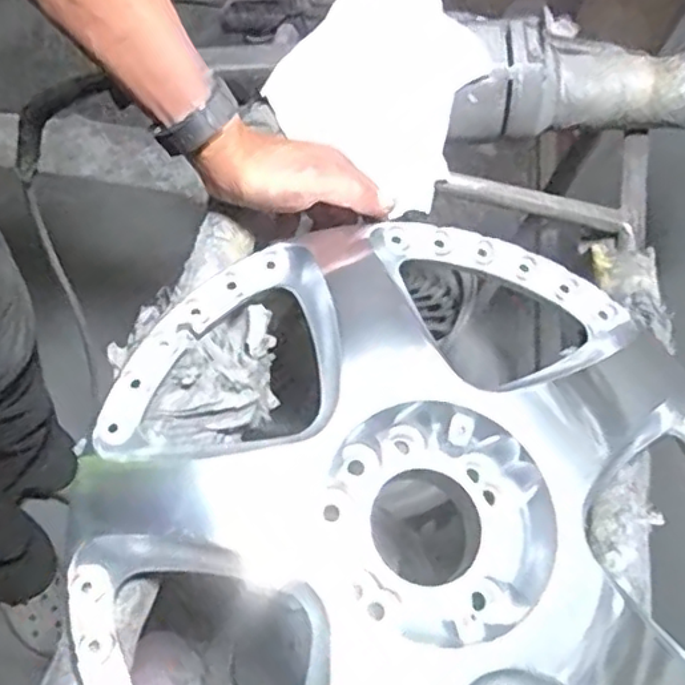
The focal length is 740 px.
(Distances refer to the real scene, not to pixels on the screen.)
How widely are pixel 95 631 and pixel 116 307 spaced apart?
95.4 centimetres

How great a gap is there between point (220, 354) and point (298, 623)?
1.534ft

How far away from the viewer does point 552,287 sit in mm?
559

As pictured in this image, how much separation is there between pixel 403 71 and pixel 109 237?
0.926 metres

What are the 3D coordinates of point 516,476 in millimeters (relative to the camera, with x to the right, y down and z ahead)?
(119, 92, 531)

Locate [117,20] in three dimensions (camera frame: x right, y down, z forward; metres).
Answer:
(-0.138, -0.196, 0.432)

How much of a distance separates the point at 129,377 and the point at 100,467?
0.221ft

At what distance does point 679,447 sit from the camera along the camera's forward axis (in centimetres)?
53.3

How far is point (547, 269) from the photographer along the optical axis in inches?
22.10

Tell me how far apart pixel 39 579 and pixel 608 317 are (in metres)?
0.875

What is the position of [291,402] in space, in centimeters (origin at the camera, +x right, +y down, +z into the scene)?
(-4.2, 4.6, 58.2)

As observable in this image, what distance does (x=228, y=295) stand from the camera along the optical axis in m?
0.532

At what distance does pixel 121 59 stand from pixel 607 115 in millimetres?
386

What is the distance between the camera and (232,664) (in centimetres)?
87.7

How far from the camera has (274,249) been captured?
53.5 centimetres

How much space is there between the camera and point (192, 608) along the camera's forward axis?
2.987ft

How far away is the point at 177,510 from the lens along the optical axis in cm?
43.9

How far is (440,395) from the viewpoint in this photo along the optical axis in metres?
0.481
